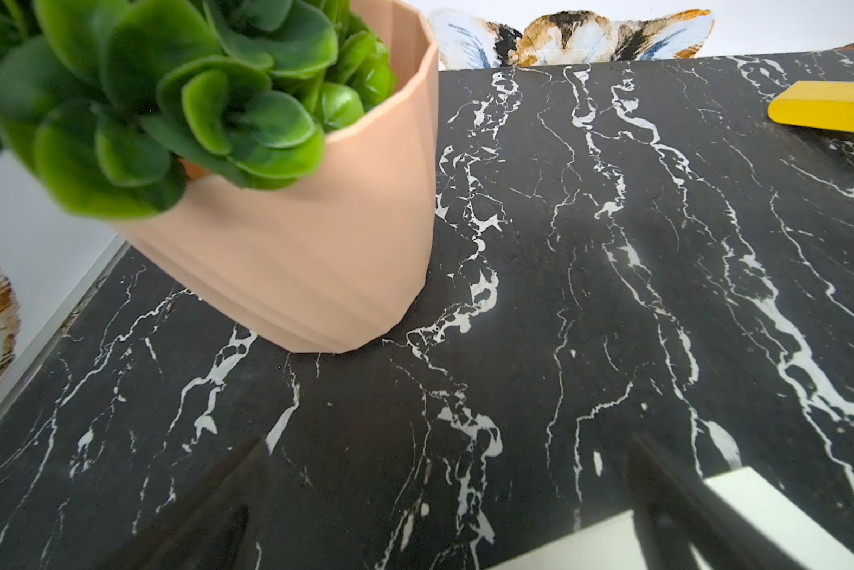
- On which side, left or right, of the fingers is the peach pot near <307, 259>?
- The lateral correction needed for the peach pot near <307, 259> is to the left.
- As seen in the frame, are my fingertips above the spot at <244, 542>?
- Yes.
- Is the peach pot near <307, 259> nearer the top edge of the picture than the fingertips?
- Yes.
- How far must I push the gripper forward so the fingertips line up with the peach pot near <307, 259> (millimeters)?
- Depth-wise, along the approach, the peach pot near <307, 259> lies in front of the fingers by 42 millimeters.
